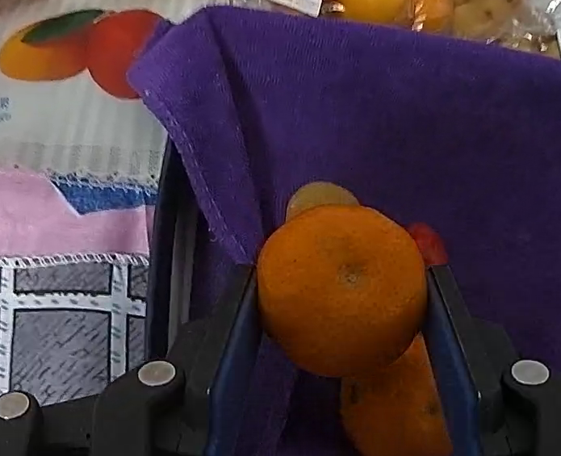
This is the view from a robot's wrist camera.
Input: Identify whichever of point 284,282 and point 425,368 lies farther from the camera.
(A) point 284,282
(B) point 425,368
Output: B
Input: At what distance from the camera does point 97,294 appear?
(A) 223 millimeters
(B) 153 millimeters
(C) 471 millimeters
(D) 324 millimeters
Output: B
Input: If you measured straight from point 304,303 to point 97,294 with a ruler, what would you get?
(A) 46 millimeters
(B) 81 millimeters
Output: B
